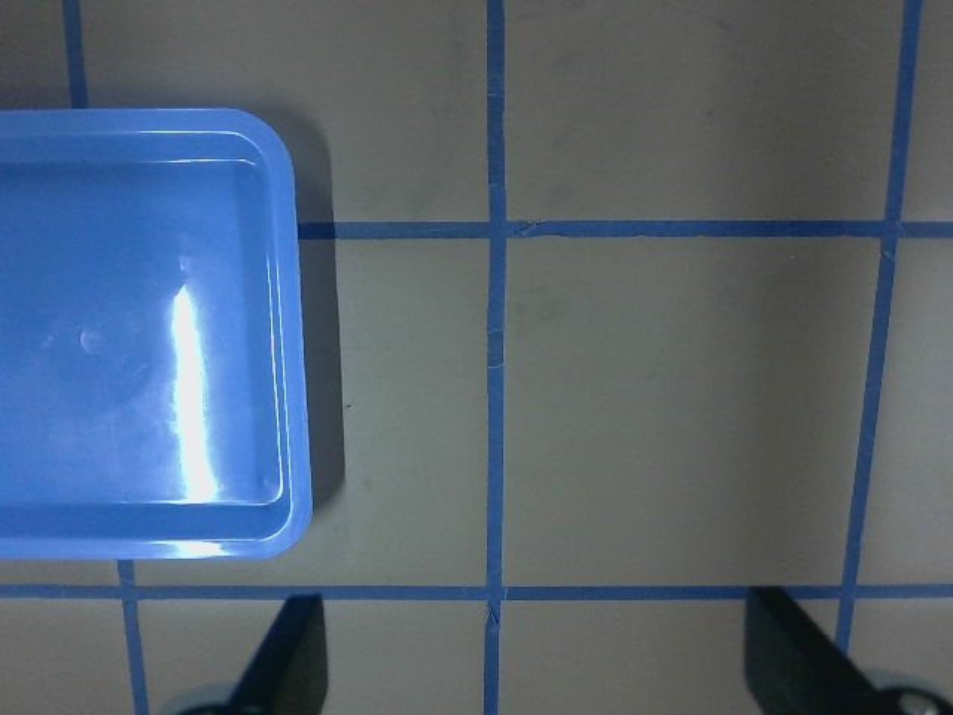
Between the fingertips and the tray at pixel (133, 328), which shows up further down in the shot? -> The fingertips
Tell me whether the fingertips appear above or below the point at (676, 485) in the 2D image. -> Below
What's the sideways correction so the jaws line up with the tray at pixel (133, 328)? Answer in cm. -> Left 22.8 centimetres
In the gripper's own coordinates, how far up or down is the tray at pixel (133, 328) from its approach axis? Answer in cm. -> Up 4.6 centimetres
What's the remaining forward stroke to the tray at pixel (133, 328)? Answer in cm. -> 27.5 centimetres
